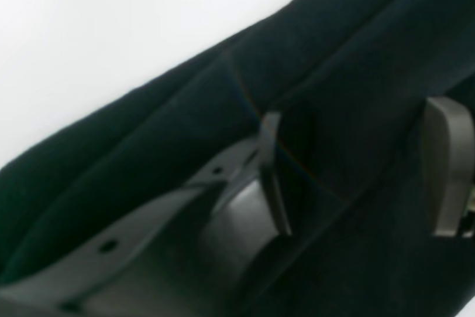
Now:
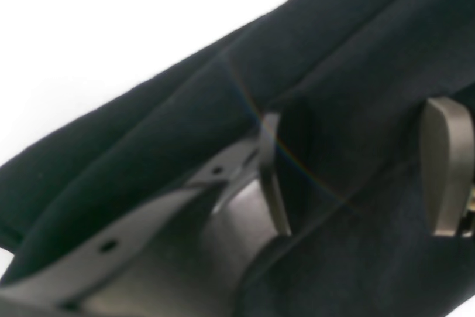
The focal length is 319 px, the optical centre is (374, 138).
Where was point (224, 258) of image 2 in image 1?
on the gripper
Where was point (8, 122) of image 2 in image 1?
out of view
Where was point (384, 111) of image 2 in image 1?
moved
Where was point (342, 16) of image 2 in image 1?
moved
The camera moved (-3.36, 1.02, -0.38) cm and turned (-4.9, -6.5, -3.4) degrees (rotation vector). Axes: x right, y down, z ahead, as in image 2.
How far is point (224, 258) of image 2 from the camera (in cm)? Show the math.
Match in image 1: it moves with the camera, so can't triangulate
Depth ≈ 7.6 cm
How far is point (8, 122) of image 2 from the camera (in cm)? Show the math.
Match in image 1: out of view, so can't triangulate
Depth ≈ 11.3 cm
